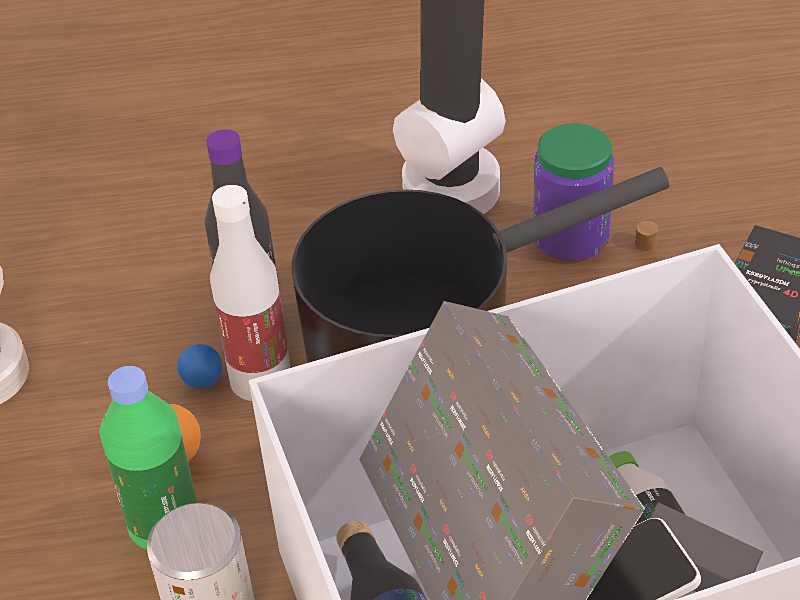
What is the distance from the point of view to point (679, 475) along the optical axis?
132.2 centimetres

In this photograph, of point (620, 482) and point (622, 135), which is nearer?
point (620, 482)

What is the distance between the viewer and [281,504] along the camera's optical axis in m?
1.153

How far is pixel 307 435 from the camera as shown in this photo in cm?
119.2

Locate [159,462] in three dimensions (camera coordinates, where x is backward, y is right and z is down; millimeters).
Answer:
(-1218, -197, 133)

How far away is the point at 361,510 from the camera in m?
1.282

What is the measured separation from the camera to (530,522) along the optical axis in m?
0.973

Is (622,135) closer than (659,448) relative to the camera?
No

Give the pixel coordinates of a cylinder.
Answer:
[646,235]

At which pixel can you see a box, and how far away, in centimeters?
(495, 470), 101.8 centimeters

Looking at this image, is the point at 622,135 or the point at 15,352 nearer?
the point at 15,352

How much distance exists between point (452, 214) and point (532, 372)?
396 mm

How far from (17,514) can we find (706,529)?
0.608m

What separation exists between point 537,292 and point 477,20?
0.278 metres

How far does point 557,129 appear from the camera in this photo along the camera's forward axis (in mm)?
1485

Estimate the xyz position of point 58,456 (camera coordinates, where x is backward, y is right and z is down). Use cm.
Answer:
(-137.7, -31.6, 14.5)

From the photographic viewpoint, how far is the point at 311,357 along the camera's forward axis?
1.403 m

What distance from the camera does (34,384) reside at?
144.4 cm

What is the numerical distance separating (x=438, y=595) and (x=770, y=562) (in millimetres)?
352
